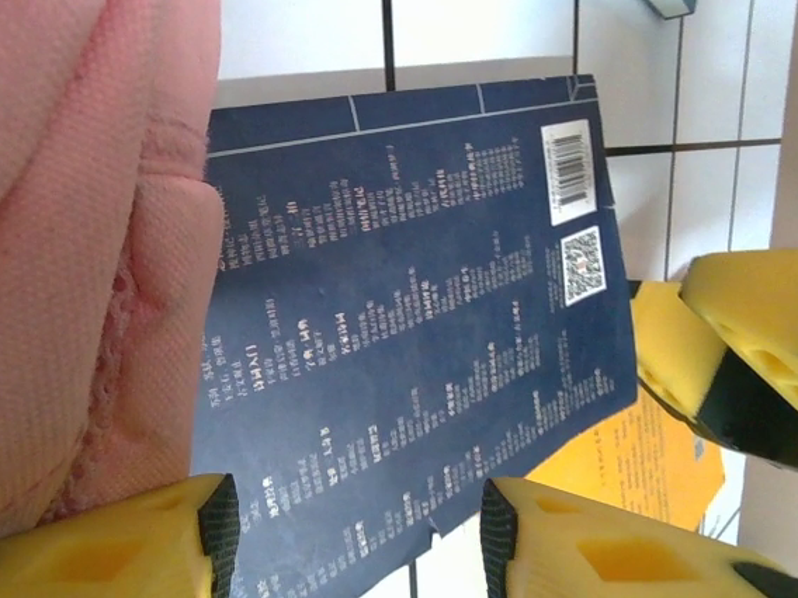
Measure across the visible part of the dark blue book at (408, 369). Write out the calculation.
Physical size ≈ 13.1 cm
Opposite edges: (381, 94), (427, 548)
Apparent size = sqrt((427 - 381)^2 + (548 - 94)^2) = 456 px
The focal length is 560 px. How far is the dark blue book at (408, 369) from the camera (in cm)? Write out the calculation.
Depth = focal length * physical size / apparent size = 560 * 13.1 / 456 = 16.1 cm
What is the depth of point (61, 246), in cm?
7.4
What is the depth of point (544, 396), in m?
0.196
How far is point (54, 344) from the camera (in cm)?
7.5
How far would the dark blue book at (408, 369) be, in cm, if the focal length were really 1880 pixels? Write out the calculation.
Depth = focal length * physical size / apparent size = 1880 * 13.1 / 456 = 54.0 cm
